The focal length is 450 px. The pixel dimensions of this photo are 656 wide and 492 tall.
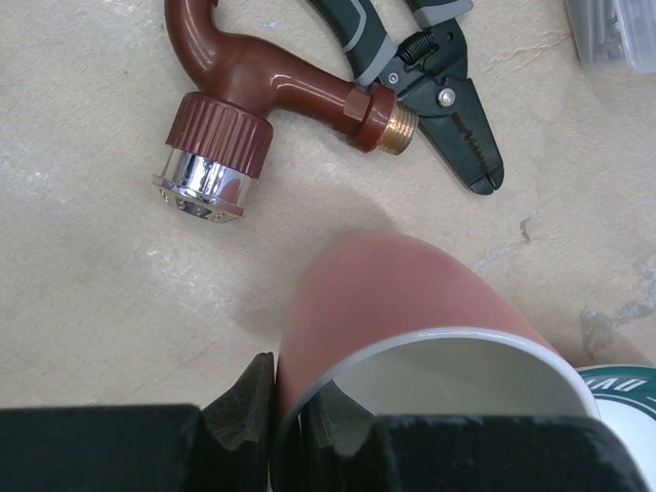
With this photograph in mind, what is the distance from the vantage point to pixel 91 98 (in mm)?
175

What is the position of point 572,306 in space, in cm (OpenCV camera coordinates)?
(13.1, 3.3, 24.8)

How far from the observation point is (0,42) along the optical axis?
6.45 inches

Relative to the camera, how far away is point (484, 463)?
0.031 metres

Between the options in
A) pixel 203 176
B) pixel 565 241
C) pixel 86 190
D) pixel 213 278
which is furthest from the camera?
pixel 565 241

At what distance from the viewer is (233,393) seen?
0.101 metres

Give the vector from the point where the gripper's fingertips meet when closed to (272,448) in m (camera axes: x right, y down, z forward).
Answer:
(0.000, 0.007, -0.047)

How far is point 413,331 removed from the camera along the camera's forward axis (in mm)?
97

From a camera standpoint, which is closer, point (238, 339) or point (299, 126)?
point (299, 126)

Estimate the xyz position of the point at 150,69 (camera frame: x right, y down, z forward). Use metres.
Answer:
(-0.073, -0.072, 0.176)

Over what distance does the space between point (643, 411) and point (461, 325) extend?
0.192 m

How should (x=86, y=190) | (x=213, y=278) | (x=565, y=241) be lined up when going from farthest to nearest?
(x=565, y=241), (x=213, y=278), (x=86, y=190)

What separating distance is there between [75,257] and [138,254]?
0.092 ft

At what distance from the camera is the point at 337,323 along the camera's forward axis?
0.115 meters

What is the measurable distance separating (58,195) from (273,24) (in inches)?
4.57

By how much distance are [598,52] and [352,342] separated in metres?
0.177

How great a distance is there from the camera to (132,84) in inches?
6.96

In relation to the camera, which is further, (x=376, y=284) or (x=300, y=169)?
(x=300, y=169)

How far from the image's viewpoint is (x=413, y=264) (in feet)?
0.461

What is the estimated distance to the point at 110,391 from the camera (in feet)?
0.702

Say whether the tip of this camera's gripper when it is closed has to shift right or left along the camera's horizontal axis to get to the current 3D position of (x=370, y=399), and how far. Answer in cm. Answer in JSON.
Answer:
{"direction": "right", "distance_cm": 2.9}

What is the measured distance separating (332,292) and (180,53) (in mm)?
105

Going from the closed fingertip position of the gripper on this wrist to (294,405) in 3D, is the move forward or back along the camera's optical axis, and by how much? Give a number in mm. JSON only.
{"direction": "back", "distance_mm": 48}

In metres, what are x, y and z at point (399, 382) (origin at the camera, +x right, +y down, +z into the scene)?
(0.026, 0.051, 0.169)

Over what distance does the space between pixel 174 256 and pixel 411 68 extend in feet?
0.433

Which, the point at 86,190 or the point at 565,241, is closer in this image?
the point at 86,190

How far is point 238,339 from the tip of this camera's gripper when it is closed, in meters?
0.080
